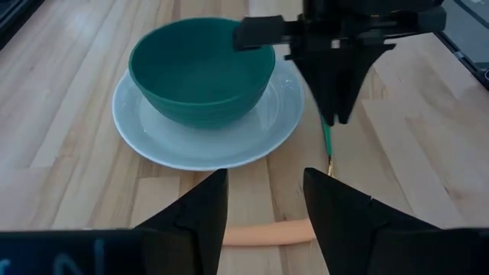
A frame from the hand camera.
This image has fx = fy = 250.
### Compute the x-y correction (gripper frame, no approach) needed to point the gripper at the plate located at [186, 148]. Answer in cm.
left 7.7 centimetres; down 4.6 centimetres

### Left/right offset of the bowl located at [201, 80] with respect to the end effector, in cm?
left 7.0 centimetres

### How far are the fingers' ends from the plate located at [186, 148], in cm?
about 18.0 centimetres

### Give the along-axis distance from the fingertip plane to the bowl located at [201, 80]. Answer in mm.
about 234 millimetres

